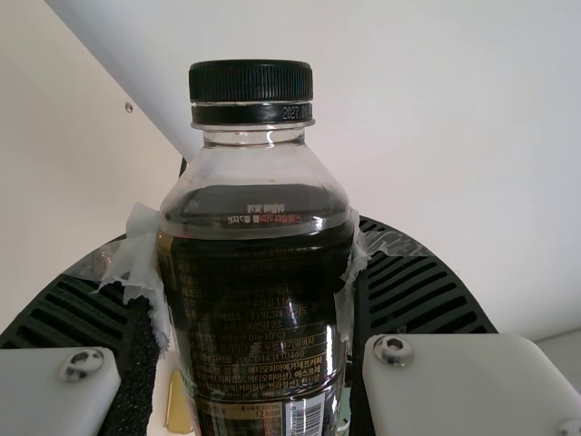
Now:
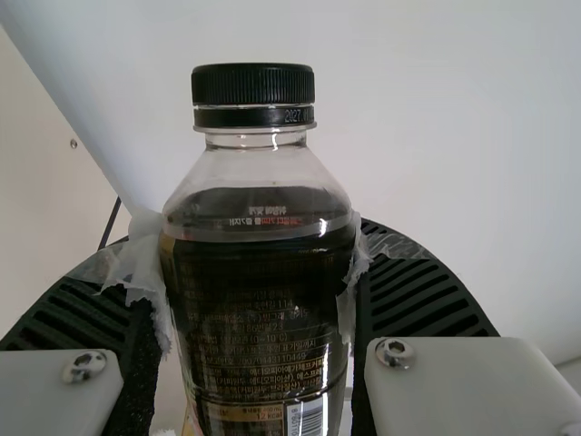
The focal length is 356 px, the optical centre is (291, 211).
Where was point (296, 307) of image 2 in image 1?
moved
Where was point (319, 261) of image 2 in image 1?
moved
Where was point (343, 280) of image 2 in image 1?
on the gripper
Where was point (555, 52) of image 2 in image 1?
out of view
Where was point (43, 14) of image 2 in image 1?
out of view
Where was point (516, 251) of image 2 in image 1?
out of view
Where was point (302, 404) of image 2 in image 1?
moved
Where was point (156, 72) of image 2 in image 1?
[199, 9]
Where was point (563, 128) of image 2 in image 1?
out of view
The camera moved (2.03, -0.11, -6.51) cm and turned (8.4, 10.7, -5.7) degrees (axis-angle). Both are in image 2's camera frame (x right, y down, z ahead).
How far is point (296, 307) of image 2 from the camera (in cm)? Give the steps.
Match in image 1: it moved, so can't triangulate
Depth by eye ≈ 9.3 cm
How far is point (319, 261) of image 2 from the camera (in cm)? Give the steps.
Match in image 1: it moved, so can't triangulate
Depth by eye ≈ 9.1 cm
